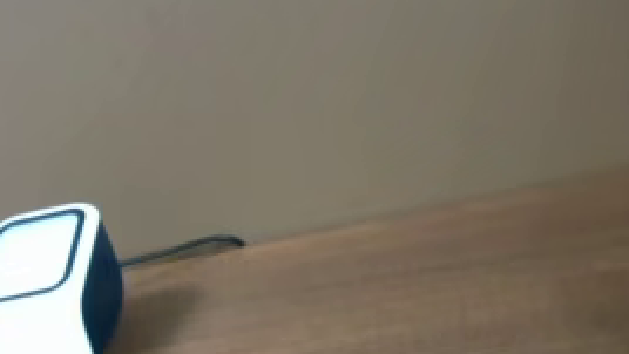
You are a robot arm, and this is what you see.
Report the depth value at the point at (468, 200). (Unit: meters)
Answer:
0.61 meters
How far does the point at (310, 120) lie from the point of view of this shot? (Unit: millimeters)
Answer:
603 millimeters
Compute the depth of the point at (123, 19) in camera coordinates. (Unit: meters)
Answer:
0.58 meters
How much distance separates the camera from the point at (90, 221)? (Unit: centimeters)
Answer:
54 centimeters
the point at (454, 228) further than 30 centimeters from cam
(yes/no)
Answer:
yes
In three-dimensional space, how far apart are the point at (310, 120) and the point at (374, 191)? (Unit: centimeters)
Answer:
8 centimeters
